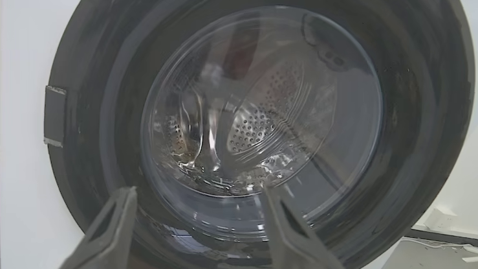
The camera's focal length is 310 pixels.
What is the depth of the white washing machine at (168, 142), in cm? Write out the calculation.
True size ~ 53.0 cm
Endpoints: (0, 142), (462, 142)
Apparent size = 462 - 0 = 462 px
Distance = focal length * true size / apparent size = 310 * 53.0 / 462 = 35.6 cm
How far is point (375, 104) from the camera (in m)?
0.375
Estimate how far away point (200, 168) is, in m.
0.413
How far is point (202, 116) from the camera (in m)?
0.384
